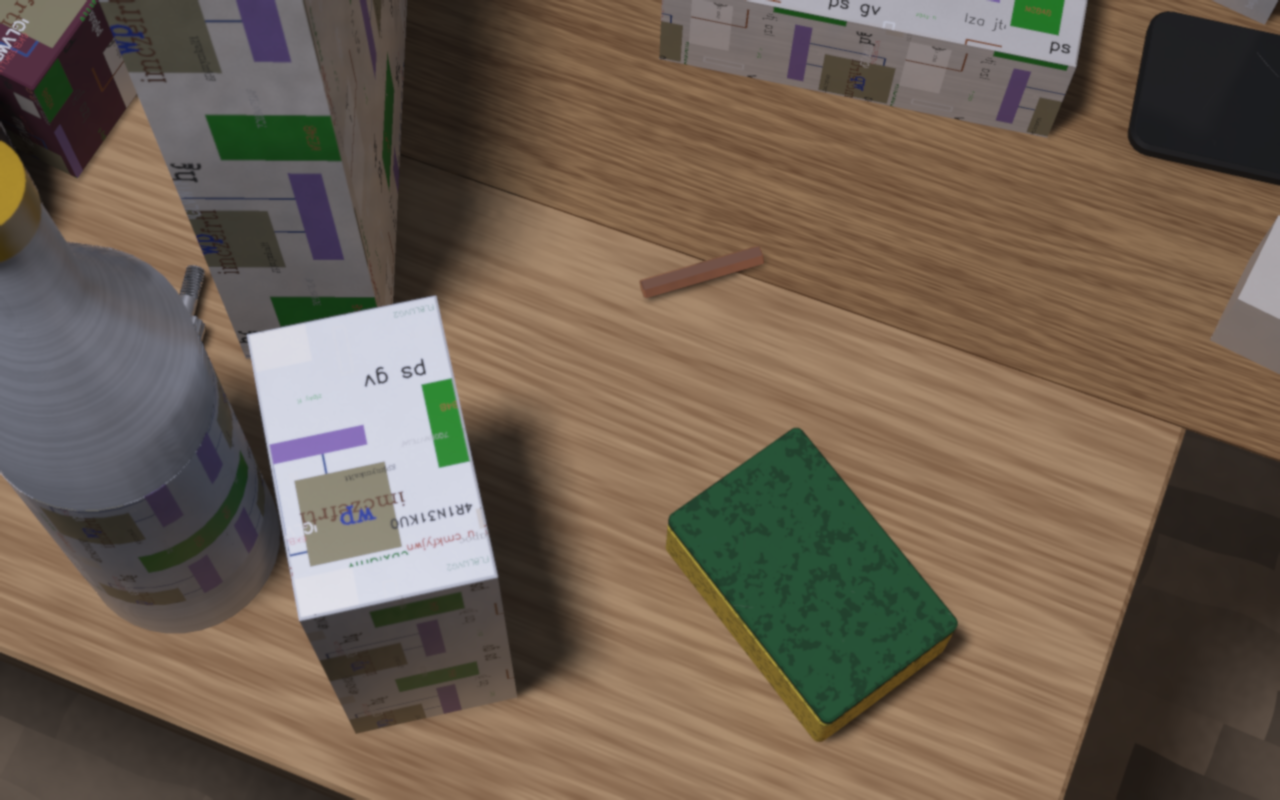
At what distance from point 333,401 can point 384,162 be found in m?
0.176

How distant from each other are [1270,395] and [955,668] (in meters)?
0.173

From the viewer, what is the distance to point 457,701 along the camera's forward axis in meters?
0.792

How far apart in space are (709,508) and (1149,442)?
0.186 m

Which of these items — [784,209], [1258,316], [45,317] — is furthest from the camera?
[784,209]

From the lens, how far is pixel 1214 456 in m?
1.745

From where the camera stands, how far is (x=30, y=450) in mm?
636

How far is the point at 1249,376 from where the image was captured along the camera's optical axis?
859 millimetres

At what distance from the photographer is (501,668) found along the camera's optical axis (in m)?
0.762

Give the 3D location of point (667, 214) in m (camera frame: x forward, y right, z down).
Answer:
(0.881, 0.011, -0.077)

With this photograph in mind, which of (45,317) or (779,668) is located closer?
(45,317)

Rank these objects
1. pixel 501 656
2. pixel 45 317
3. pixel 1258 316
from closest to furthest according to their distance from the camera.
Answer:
pixel 45 317, pixel 501 656, pixel 1258 316

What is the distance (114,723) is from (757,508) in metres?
0.987

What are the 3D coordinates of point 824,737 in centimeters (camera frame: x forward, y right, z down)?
(79.6, 6.9, 12.6)

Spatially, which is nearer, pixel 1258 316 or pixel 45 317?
pixel 45 317

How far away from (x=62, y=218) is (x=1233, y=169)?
485 mm

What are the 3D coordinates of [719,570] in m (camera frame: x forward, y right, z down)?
(0.789, 0.029, 0.063)

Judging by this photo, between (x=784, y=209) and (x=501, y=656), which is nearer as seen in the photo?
(x=501, y=656)

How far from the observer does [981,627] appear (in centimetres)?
82.1

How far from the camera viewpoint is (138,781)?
163.5 cm

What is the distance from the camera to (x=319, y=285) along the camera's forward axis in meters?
0.787

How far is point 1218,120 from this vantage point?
0.892 meters

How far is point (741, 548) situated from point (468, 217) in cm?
19.2
